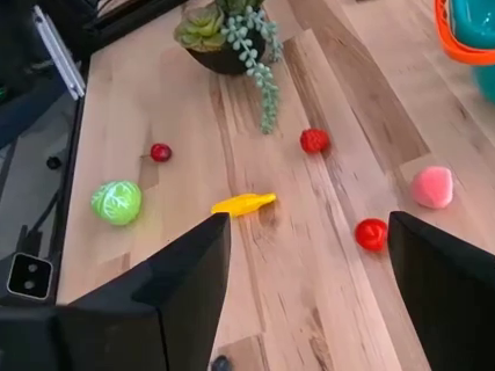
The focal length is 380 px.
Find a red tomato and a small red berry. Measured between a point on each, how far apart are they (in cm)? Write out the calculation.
Red tomato: at (370, 232), depth ≈ 28.3 cm
Small red berry: at (313, 139), depth ≈ 34.9 cm
Offset across the image ≈ 8.2 cm
Depth offset = 34.9 − 28.3 = 6.6 cm
Distance = √(offset across the image² + depth offset²) = √(8.2² + 6.6²) = 10.5 cm
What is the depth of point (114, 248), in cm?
39.8
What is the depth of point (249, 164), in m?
0.39
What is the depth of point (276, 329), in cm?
28.9
